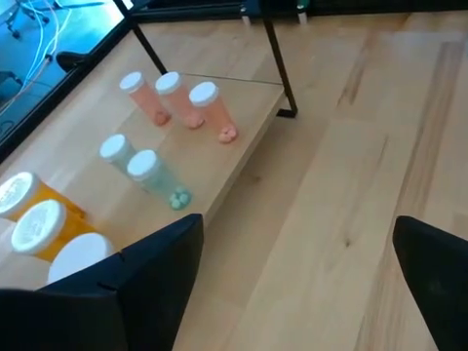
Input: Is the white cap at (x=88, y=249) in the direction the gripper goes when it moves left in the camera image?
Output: Yes.
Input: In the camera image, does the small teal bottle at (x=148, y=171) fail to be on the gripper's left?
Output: No.
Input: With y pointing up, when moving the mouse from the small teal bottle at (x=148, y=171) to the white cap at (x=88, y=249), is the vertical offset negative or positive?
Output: Negative.
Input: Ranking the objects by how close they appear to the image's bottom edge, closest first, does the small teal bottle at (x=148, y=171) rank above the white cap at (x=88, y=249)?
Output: No.
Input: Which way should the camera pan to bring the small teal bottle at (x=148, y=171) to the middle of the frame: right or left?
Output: Left.
